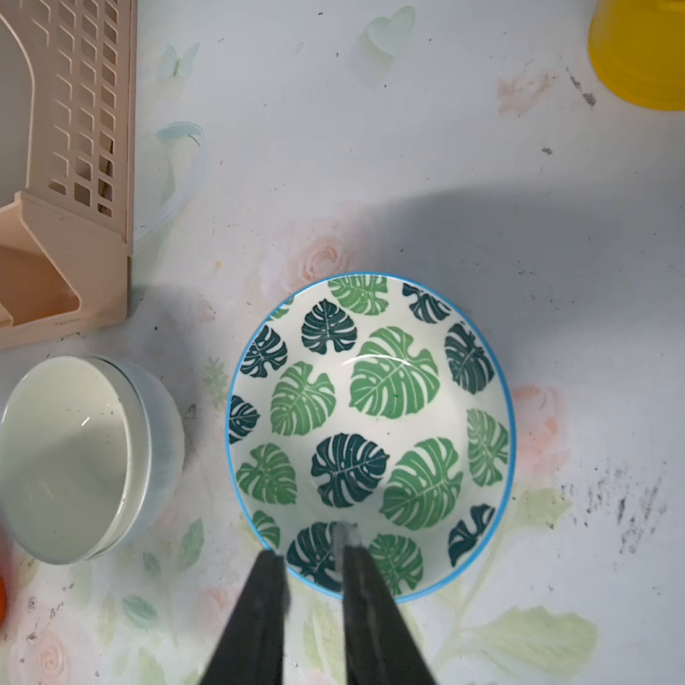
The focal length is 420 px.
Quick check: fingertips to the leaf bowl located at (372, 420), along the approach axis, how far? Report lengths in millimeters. 114 mm.
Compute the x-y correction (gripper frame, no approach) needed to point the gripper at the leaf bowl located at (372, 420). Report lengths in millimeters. Right 36 mm, down 52 mm.
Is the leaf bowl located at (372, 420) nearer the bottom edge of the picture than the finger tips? No.
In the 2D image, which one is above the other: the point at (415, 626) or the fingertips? The fingertips.
